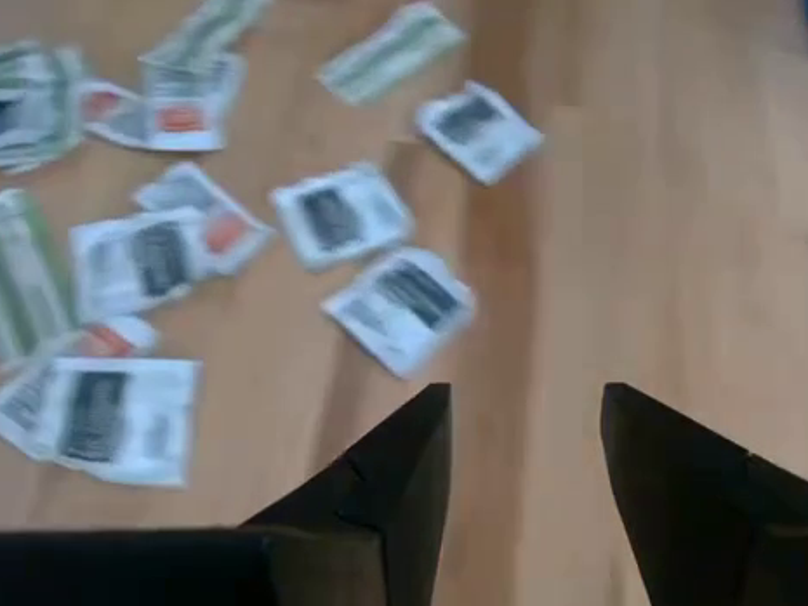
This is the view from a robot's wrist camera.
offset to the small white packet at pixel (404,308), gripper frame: Left: 4.5 centimeters / down: 3.6 centimeters / forward: 14.7 centimeters
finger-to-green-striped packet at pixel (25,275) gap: 25.1 centimeters
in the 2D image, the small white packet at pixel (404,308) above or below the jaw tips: Above
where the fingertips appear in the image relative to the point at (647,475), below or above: Above
